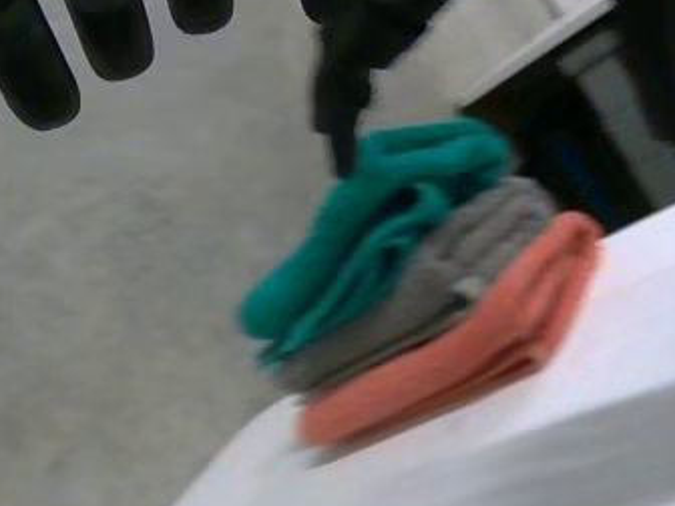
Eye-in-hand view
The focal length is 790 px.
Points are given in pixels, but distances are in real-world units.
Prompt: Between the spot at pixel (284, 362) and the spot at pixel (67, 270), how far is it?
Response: Best guess: 12.9 in.

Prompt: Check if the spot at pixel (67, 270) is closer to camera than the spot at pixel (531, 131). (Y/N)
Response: Y

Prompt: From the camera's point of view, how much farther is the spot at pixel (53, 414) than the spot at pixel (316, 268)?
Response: That's about 8.2 in.

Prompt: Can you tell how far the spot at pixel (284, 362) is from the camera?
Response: Around 23.6 in.

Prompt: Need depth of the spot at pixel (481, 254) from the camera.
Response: The depth is 20.2 in.

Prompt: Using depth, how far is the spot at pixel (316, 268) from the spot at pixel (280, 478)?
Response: Roughly 7.9 in.

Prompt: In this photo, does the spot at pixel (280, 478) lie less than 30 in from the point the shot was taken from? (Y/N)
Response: Y

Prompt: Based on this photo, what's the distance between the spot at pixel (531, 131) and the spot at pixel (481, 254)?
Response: Estimated: 55.8 in.

